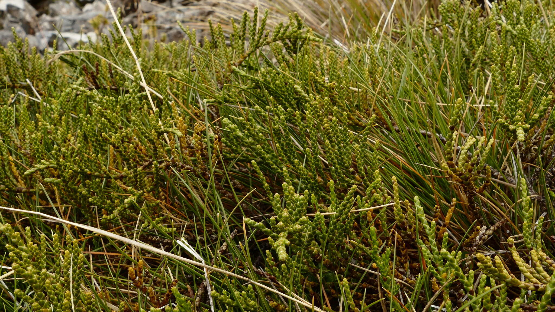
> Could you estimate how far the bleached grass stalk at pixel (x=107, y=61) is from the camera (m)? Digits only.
0.570
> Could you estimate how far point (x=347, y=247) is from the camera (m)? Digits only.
0.468
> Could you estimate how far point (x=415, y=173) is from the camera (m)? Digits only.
0.509
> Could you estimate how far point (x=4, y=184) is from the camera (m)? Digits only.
0.524
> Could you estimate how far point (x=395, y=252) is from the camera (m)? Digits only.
0.474
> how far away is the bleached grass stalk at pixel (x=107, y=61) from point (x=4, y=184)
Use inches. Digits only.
5.7
